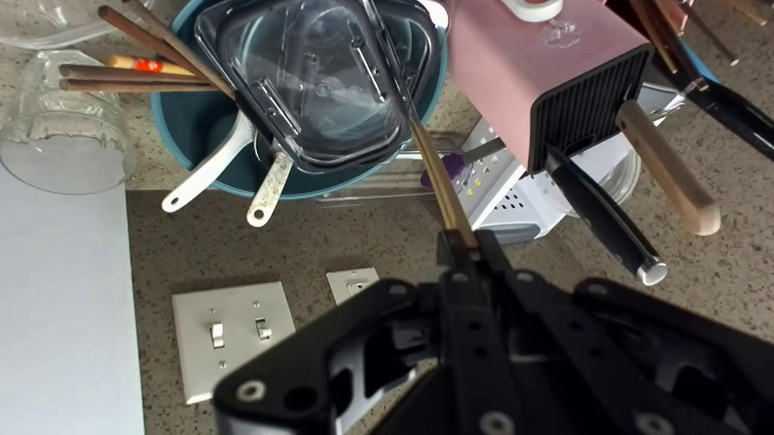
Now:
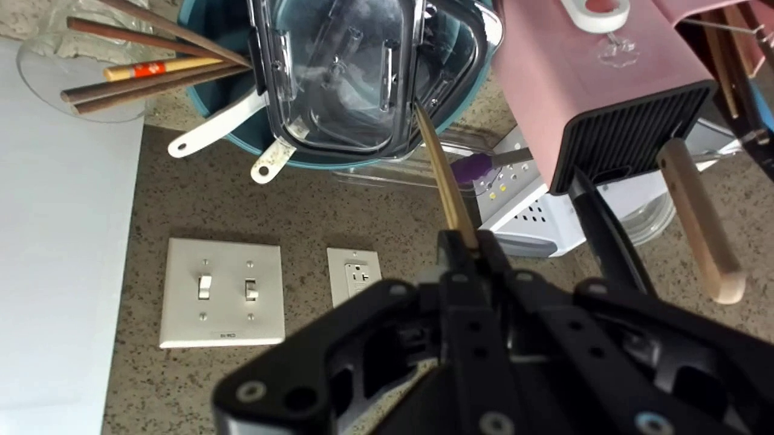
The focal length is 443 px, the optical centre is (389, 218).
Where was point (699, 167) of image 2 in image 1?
[654, 122]
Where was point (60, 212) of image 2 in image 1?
[62, 291]
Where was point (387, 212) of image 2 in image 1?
[375, 228]
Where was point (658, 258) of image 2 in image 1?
[634, 217]
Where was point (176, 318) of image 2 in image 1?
[197, 371]
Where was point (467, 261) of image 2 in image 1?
on the gripper
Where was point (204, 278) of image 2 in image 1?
[215, 326]
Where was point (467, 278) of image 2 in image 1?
on the gripper
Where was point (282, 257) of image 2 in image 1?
[285, 291]
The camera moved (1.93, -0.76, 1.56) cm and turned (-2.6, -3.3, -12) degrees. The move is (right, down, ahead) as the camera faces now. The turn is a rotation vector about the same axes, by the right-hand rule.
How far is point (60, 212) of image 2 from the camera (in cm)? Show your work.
Match in image 1: (62, 291)
Lens distortion: small
Without the rotation = (62, 291) rotated by (2.6, 3.3, 12) degrees = (95, 204)
Parallax in x = 95 - 60 = 35 px
Pixels from centre = 95 - 389 = -294 px
Depth = (focal length * move right - pixels from centre * move ahead) / parallax = (443 * 1.93 - (-294) * 1.56) / 35 = (854.99 - (-458.64)) / 35 = 1313.63 / 35 = 37.5 cm
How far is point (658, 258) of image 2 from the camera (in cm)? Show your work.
Match in image 1: (634, 217)
Lens distortion: small
Without the rotation = (634, 217) rotated by (2.6, 3.3, 12) degrees = (665, 252)
Parallax in x = 665 - 658 = 7 px, too small to triangulate
Estimated depth: about 67.5 cm
